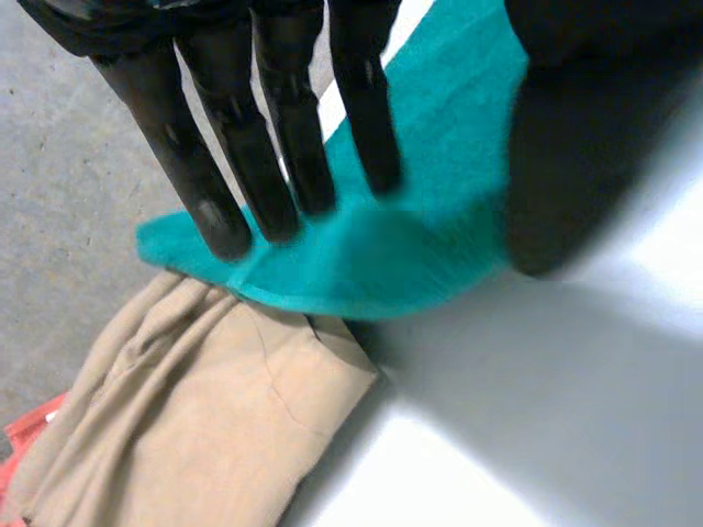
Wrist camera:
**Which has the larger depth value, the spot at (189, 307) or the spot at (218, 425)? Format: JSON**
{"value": "spot at (189, 307)"}

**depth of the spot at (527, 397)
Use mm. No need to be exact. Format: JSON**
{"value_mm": 162}

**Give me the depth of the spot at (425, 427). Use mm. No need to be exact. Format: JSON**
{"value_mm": 177}

